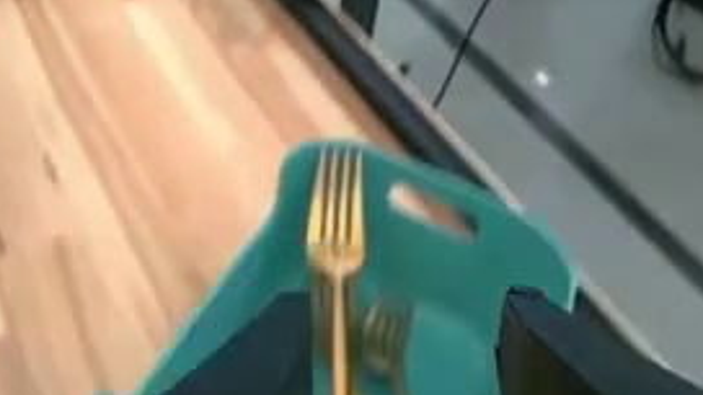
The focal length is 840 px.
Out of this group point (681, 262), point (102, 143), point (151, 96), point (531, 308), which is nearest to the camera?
point (531, 308)

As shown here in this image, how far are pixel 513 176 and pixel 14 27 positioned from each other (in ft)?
4.548

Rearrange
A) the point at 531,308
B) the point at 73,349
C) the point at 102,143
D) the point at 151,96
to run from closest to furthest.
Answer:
the point at 531,308
the point at 73,349
the point at 102,143
the point at 151,96

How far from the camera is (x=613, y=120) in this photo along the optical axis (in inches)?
79.31

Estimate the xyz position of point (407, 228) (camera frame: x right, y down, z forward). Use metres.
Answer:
(0.027, 0.015, 0.416)

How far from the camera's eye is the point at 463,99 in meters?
1.989

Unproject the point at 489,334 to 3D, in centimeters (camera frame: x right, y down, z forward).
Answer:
(6.8, 6.8, 42.0)

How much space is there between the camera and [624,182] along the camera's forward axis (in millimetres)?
1859

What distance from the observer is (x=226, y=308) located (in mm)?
374

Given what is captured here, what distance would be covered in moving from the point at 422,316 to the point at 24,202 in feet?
0.729

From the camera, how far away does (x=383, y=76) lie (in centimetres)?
56.3

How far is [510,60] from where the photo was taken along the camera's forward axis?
2.130 meters

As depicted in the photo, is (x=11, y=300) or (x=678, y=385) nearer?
(x=678, y=385)

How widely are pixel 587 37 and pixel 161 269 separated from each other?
202.6 centimetres

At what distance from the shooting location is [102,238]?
1.450 feet

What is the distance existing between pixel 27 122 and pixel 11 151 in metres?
0.025

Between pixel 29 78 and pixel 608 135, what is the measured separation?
165.8cm

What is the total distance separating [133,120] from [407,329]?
8.51 inches

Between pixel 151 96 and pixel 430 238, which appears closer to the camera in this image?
pixel 430 238

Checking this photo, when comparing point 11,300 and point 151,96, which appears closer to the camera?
point 11,300

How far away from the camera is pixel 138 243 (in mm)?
445

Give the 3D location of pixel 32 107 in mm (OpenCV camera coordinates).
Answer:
(-195, -55, 506)

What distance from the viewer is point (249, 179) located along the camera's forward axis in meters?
0.492
